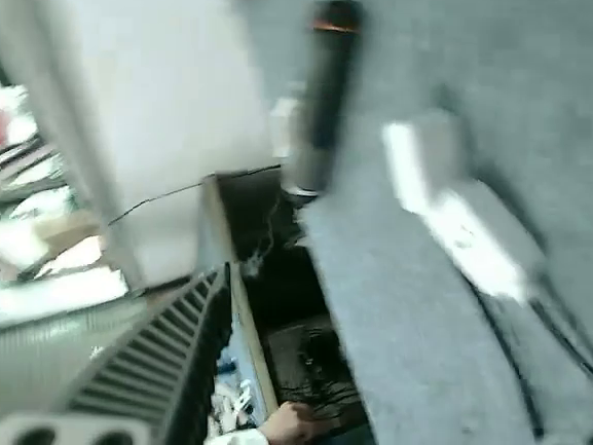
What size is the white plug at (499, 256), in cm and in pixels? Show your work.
Physical size ≈ 6.1 cm
Opposite edges: (443, 192), (532, 295)
Size in the image = √((532 − 443)² + (295 − 192)²) = 136 px
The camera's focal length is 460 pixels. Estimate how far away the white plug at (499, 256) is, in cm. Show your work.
Depth = focal length × physical size ÷ size in the image = 460 × 6.1 ÷ 136 = 20.6 cm
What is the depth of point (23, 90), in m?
0.664
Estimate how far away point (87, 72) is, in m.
0.667
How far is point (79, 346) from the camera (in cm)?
183.7
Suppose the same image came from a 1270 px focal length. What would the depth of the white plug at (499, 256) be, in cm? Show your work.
Depth = focal length × physical size ÷ size in the image = 1270 × 6.1 ÷ 136 = 57.0 cm
